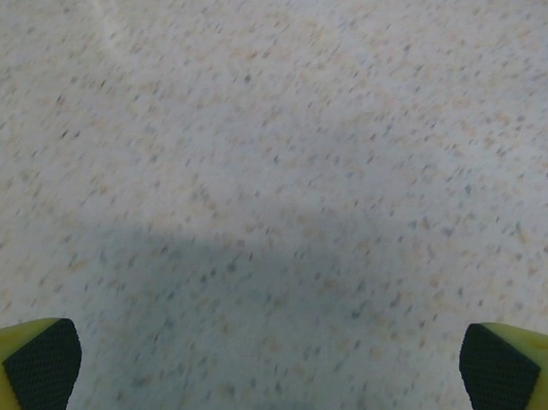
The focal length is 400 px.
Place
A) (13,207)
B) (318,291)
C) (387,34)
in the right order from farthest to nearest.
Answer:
(387,34)
(13,207)
(318,291)

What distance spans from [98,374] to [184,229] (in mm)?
66

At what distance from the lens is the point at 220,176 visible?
0.192 meters

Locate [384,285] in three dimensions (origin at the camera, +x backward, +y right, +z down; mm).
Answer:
(-166, 45, 33)

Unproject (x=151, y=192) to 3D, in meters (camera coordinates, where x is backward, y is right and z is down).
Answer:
(-0.189, -0.058, -0.006)

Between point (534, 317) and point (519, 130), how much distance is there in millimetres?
96

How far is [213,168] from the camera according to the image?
0.639ft

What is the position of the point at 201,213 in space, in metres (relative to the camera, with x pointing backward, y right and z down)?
(-0.183, -0.033, 0.004)

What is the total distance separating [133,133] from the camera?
0.677 feet

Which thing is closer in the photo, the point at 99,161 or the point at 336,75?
the point at 99,161

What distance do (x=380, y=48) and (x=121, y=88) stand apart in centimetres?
15.2

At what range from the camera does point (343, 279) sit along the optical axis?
16.7 cm

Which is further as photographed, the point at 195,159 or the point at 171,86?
the point at 171,86

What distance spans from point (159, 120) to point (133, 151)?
0.023 meters

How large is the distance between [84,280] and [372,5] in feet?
0.760

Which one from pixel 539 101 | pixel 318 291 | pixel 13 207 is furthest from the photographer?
pixel 539 101

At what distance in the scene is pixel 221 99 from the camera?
0.217m

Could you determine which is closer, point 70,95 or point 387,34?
point 70,95

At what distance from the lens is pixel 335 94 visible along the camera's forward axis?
21.7cm

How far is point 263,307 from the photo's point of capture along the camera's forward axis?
0.531 feet

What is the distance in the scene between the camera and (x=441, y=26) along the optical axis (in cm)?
24.4

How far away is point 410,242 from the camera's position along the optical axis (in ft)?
0.574

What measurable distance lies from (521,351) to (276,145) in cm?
14.5
